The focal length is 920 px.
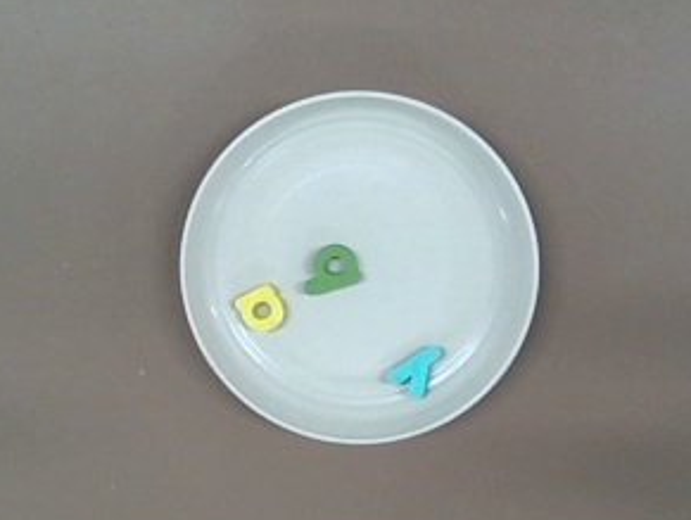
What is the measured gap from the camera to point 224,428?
0.553m

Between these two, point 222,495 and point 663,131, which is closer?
point 663,131

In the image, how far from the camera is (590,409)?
21.16 inches

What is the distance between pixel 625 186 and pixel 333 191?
0.164 m

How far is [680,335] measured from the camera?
527mm

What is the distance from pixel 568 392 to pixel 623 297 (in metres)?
0.064

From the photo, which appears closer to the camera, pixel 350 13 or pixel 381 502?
pixel 350 13

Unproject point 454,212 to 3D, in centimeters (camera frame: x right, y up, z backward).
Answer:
(6.1, 2.6, -51.7)

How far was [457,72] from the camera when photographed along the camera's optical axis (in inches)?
20.07

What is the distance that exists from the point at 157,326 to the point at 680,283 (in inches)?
11.99

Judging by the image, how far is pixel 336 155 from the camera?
1.694 feet

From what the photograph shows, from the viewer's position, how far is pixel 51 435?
56.0cm

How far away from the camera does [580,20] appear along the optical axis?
0.502m

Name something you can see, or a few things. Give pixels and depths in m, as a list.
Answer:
- dark green letter (338, 264): 0.528 m
- yellow letter (262, 309): 0.531 m

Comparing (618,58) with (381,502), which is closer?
(618,58)

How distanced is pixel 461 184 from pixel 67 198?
0.225 m

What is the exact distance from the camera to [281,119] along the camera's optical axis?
19.62 inches

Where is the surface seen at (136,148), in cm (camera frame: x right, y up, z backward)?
(-11.8, 6.2, -52.7)
